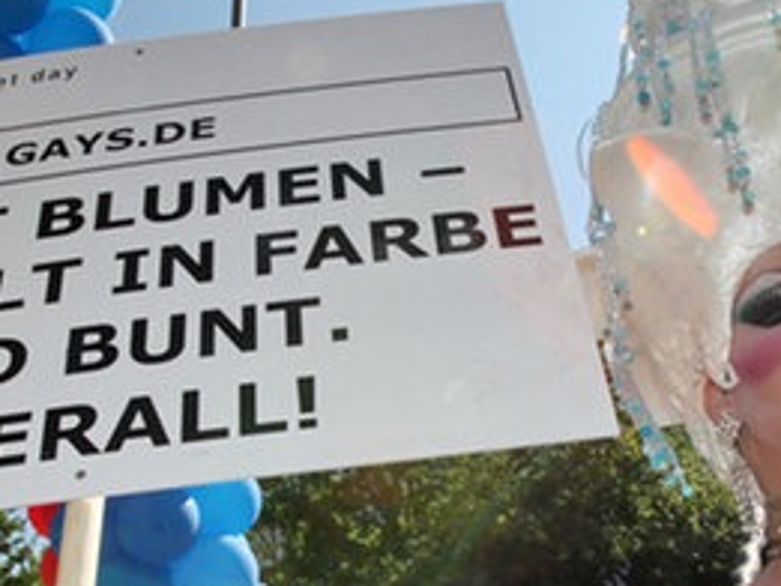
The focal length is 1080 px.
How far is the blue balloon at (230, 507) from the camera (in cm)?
425.8
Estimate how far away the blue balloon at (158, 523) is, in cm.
391.6
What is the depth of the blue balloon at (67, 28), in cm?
356.8
